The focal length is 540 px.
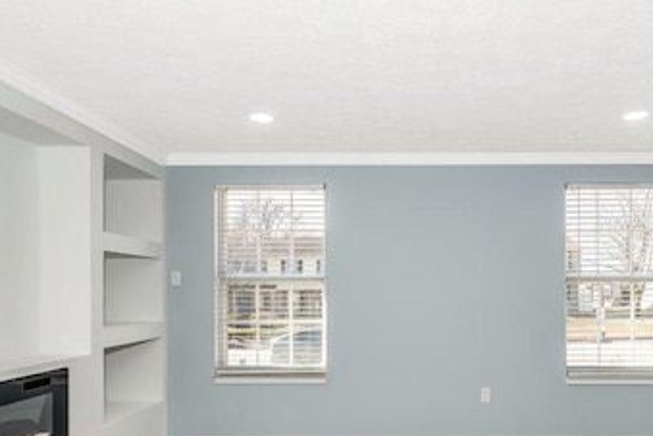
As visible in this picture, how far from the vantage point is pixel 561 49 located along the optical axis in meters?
2.46

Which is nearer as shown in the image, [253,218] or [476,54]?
[476,54]

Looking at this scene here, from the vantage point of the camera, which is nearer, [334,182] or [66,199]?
[66,199]

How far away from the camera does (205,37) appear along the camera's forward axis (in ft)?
8.57

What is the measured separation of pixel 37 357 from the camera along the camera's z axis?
3523 millimetres

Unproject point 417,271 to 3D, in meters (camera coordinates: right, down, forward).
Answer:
(0.78, 0.45, 4.44)

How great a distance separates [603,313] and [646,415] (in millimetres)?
910

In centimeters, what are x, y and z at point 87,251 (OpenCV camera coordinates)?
(-148, 24, 372)

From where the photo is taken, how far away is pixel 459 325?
14.2ft

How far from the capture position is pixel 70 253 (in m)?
3.74

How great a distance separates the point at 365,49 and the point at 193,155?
8.44 feet

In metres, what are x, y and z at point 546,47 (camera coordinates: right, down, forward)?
(1.02, -0.77, 2.45)

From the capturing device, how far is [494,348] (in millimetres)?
4230

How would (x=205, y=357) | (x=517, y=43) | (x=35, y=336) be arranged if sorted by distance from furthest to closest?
(x=205, y=357)
(x=35, y=336)
(x=517, y=43)

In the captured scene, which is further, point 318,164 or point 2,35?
point 318,164

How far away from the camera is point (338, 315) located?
177 inches

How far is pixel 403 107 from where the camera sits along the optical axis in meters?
3.38

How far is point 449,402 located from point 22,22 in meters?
3.63

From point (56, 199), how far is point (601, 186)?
13.3 ft

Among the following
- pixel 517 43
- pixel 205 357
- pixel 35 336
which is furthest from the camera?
pixel 205 357

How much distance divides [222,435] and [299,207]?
2.01 metres

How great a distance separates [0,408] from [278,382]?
6.74 feet

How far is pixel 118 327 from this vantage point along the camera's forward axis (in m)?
4.15
